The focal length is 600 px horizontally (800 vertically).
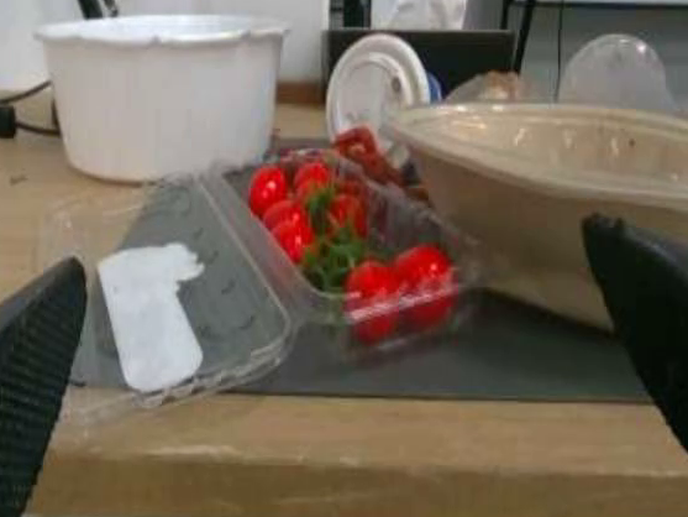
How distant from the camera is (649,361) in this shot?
0.104 meters

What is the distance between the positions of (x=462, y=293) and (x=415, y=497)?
7.7 cm

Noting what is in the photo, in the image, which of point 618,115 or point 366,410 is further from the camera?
point 618,115

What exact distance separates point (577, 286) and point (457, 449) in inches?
3.97

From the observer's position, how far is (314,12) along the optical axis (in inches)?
29.55

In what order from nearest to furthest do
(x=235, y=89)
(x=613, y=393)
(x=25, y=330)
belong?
(x=25, y=330) → (x=613, y=393) → (x=235, y=89)

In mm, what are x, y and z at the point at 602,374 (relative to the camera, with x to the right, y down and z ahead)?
(108, 36, 267)

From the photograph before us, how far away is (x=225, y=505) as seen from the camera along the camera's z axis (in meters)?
0.214

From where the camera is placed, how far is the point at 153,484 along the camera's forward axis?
0.209 m

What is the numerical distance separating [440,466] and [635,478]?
0.215 feet

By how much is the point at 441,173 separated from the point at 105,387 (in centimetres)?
17.1

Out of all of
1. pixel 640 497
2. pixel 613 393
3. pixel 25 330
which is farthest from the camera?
pixel 613 393

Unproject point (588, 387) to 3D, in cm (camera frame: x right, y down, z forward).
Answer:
(9.9, 3.9, 26.0)

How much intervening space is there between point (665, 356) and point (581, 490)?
132mm

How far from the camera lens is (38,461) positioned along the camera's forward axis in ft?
0.309

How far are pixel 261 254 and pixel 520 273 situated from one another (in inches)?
4.96

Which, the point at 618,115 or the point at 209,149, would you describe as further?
the point at 209,149

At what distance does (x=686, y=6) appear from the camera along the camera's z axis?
8.521 feet

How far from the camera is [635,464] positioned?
22.2 centimetres

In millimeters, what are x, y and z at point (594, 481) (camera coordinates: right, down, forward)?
(84, 57, 218)

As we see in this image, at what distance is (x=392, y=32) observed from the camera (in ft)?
2.272

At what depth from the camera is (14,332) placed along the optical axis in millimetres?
86
